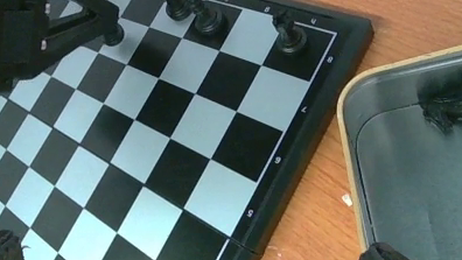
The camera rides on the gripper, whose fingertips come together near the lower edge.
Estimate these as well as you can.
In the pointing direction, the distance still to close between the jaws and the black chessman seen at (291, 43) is 6.9 inches.
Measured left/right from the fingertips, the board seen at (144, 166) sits 1.2 inches to the left.
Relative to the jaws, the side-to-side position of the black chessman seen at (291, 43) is 2.1 inches to the right.
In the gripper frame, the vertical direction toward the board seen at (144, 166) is down.
